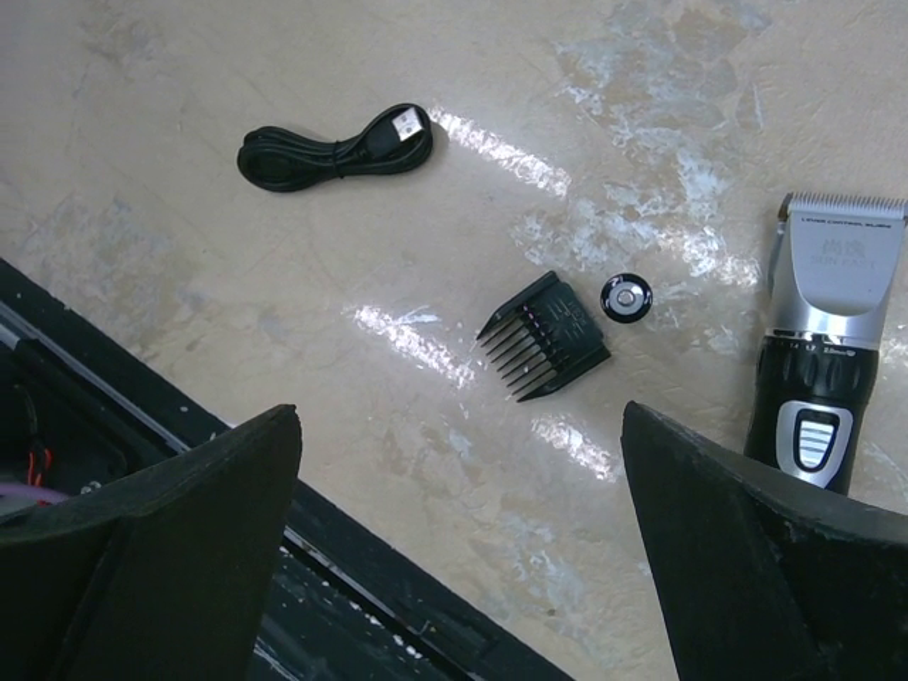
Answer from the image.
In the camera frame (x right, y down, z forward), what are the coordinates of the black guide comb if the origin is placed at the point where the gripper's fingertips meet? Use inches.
(1.5, -0.9, 4.6)
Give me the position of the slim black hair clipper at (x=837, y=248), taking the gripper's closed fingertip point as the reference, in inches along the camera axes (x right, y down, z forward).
(5.6, -2.2, 2.4)
